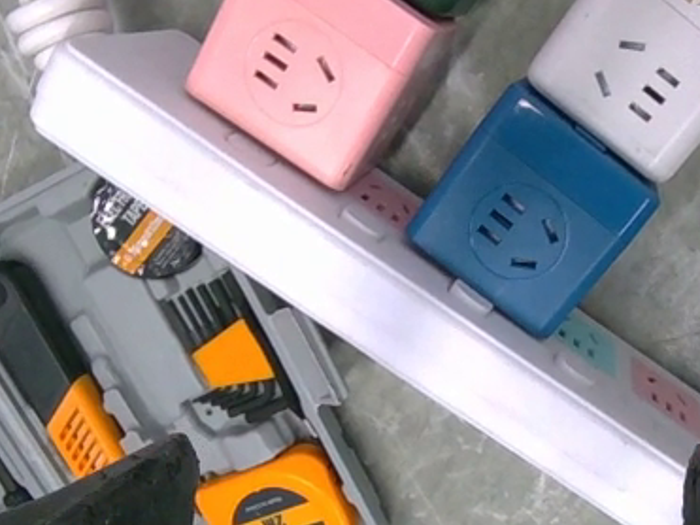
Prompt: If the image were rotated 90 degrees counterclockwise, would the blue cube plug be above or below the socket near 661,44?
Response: below

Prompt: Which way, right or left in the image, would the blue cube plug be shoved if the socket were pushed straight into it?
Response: left

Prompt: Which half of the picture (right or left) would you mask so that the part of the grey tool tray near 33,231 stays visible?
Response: right

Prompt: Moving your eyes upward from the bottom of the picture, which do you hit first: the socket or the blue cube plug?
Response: the blue cube plug

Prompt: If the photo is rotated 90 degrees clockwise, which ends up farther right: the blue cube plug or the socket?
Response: the socket

